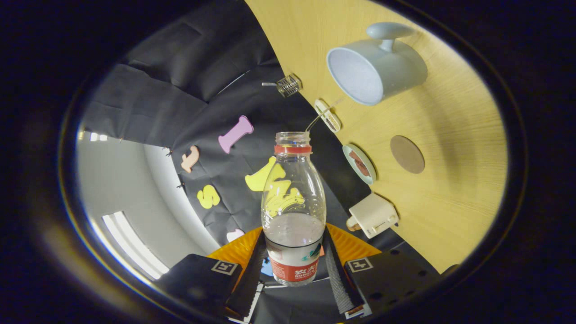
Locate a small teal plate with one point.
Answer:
(359, 164)

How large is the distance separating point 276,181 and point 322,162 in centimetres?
68.8

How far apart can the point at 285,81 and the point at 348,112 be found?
346 millimetres

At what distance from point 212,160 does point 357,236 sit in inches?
47.62

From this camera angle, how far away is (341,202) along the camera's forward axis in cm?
76.1

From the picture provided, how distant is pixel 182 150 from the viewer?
118.3cm

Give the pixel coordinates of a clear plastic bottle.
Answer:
[293,202]

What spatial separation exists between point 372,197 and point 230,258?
63.8cm

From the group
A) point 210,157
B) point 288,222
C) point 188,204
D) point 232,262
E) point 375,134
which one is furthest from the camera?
point 188,204

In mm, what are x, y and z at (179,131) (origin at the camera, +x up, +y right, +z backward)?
(416, -1122, -1118)

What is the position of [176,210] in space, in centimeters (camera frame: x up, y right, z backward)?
(-68.6, -160.9, -149.4)

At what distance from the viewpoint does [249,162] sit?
929 millimetres

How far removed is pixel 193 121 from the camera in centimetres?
108.4

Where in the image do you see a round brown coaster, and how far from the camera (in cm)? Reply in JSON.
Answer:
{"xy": [407, 154], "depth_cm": 22.5}

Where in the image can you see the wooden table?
[450, 188]

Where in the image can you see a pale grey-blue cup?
[373, 67]

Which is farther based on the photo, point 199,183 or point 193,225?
point 193,225

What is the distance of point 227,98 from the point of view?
942 millimetres

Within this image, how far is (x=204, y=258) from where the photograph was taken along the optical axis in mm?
63

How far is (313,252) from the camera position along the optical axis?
4.30 inches

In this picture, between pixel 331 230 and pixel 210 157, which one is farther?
pixel 210 157

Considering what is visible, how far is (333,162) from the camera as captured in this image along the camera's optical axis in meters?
0.753
